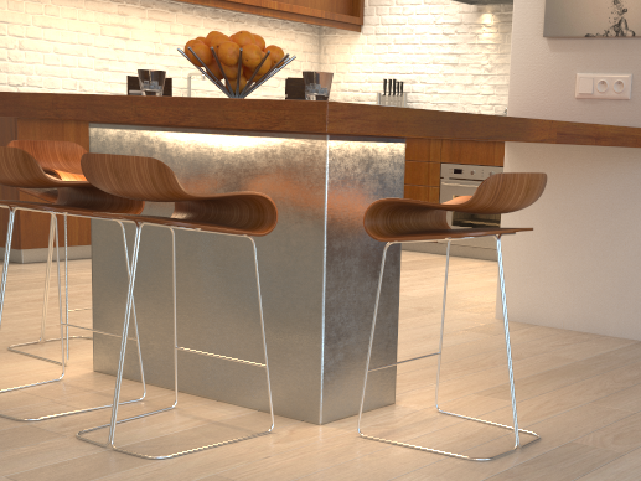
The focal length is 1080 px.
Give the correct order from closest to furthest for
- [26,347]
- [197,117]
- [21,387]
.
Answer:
1. [197,117]
2. [21,387]
3. [26,347]

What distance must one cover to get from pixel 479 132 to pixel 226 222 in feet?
2.47

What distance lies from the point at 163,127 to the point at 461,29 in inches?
209

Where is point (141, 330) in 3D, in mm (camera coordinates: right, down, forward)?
(-584, 301, 3642)

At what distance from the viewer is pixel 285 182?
3193 mm

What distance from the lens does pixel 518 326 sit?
16.3ft

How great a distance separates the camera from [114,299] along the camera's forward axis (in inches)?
146

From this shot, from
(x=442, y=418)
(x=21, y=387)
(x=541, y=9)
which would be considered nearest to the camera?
(x=442, y=418)

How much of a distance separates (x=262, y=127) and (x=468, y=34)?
236 inches

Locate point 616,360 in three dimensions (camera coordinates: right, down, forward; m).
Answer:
(1.19, 0.48, 4.25)

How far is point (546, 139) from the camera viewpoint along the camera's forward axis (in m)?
3.37

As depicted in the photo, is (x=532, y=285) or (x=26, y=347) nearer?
(x=26, y=347)

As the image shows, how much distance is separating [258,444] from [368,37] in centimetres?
646

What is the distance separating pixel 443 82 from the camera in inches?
337

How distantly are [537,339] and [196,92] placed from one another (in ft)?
14.3

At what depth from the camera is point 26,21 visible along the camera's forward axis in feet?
23.7

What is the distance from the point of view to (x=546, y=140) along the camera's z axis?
3.37 m

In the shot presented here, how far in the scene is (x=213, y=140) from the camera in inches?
133

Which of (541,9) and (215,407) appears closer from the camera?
(215,407)

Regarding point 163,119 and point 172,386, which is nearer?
point 163,119

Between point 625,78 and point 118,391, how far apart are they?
2.80 meters

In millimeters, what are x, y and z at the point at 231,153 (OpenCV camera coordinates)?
(-261, -255, 3328)

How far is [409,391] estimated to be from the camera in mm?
3632
